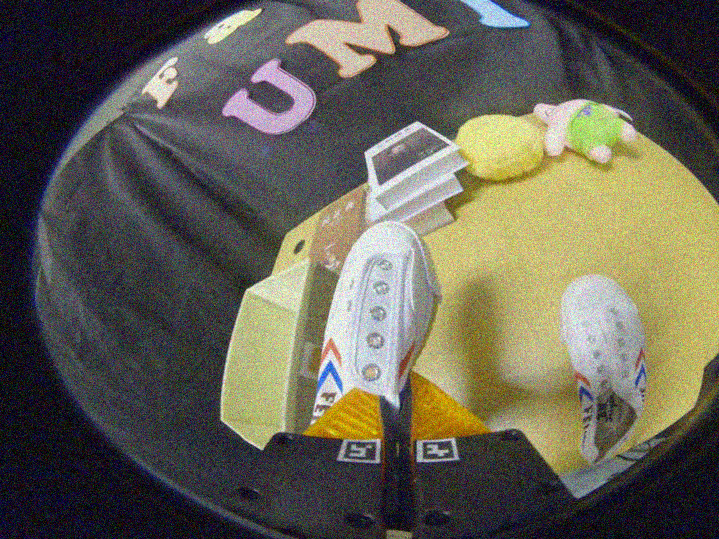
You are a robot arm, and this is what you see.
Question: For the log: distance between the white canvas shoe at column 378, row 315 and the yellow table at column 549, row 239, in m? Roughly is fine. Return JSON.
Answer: {"answer_m": 0.29}

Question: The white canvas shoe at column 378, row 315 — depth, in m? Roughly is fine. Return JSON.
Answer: {"answer_m": 0.13}

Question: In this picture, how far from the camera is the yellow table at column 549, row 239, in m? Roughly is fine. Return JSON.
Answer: {"answer_m": 0.26}

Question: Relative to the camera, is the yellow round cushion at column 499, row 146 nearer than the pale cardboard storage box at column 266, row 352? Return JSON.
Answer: {"answer": true}

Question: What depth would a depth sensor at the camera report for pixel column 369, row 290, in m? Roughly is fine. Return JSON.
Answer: {"answer_m": 0.13}

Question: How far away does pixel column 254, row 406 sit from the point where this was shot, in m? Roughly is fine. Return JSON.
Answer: {"answer_m": 0.32}

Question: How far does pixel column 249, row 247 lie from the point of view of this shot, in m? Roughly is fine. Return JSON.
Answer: {"answer_m": 0.98}

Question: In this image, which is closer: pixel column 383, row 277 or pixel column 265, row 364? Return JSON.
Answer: {"answer": "pixel column 383, row 277"}

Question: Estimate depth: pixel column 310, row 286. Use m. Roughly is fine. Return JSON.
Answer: {"answer_m": 0.26}

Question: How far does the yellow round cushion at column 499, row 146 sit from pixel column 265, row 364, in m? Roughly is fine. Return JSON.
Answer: {"answer_m": 0.57}

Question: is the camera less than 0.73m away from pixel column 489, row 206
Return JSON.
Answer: {"answer": true}

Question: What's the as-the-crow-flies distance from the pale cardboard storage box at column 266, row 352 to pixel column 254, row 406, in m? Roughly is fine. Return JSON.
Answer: {"answer_m": 0.11}

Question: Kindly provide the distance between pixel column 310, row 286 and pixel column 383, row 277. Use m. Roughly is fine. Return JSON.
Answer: {"answer_m": 0.14}

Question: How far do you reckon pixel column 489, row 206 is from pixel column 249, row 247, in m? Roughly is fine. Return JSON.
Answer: {"answer_m": 0.93}

